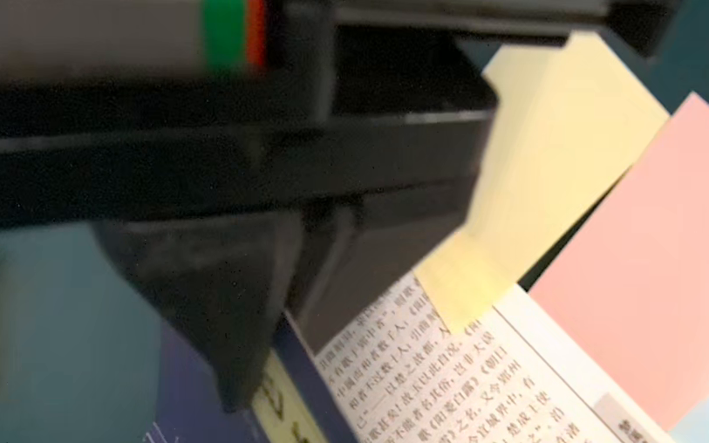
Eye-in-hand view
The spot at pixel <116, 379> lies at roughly 0.237 m from the camera.
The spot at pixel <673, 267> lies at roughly 0.147 m from the camera.
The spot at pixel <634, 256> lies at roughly 0.154 m from the camera.
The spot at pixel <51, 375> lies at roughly 0.256 m from the camera.
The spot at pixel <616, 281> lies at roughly 0.154 m from the camera.
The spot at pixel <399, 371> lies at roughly 0.177 m from the camera.
